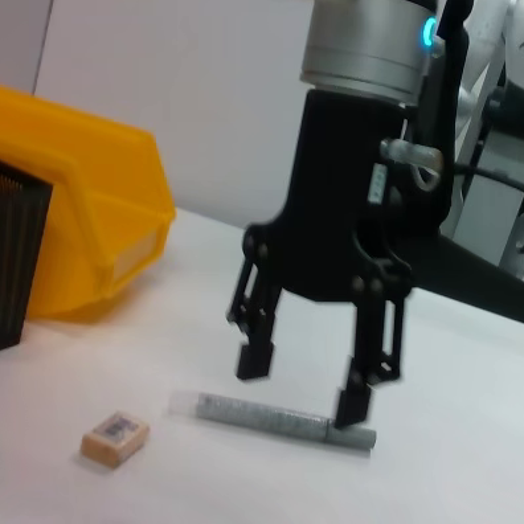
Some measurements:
> The eraser at 119,437: how wide? Use inches. Return JSON.
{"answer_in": 0.9}
> longest dimension the eraser at 119,437
Use inches. Return JSON.
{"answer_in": 1.3}
> what depth is the bright yellow plastic bin at 113,212 at
Use inches. Return JSON.
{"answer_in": 25.6}
> What is the direct line distance between the eraser at 119,437 and the bright yellow plastic bin at 113,212? Use inches. Return JSON.
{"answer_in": 10.3}
